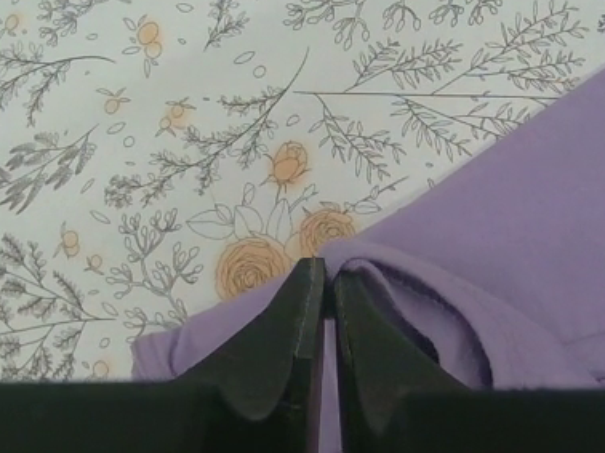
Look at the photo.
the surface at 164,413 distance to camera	3.2 cm
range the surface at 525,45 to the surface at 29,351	29.1 cm
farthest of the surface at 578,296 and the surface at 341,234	the surface at 341,234
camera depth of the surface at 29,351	34.2 cm
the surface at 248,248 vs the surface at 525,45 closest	the surface at 525,45
